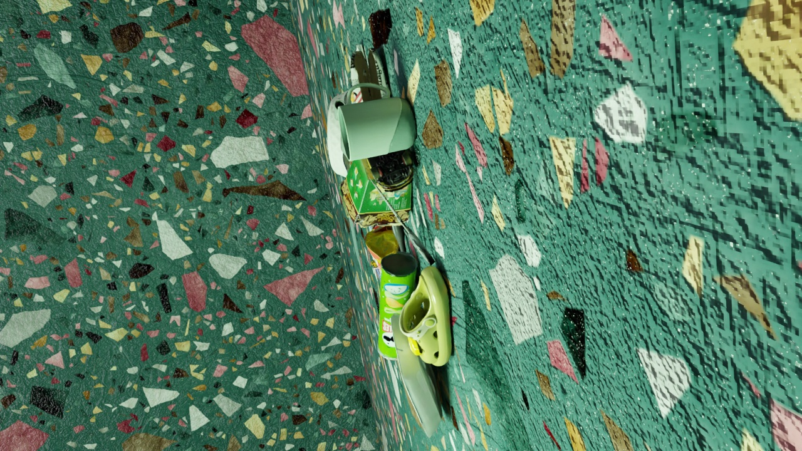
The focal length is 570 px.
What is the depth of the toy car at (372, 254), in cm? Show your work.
Edges: (370, 231), (377, 268)
True size across the line of sight ≈ 9.0 cm
Apparent size = √((377 − 370)² + (268 − 231)²) = 38 px
Depth = focal length × true size / apparent size = 570 × 9.0 / 38 = 135.0 cm
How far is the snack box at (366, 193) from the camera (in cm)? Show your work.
Edges: (341, 193), (412, 193)
True size across the line of sight ≈ 12.5 cm
Apparent size = 412 − 341 = 71 px
Depth = focal length × true size / apparent size = 570 × 12.5 / 71 = 100.4 cm
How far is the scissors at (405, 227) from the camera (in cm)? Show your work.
Edges: (373, 184), (433, 265)
True size across the line of sight ≈ 16.5 cm
Apparent size = √((433 − 373)² + (265 − 184)²) = 101 px
Depth = focal length × true size / apparent size = 570 × 16.5 / 101 = 93.1 cm
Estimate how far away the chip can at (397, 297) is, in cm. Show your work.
Edges: (400, 251), (393, 359)
True size across the line of sight ≈ 21.4 cm
Apparent size = √((400 − 393)² + (359 − 251)²) = 108 px
Depth = focal length × true size / apparent size = 570 × 21.4 / 108 = 112.9 cm
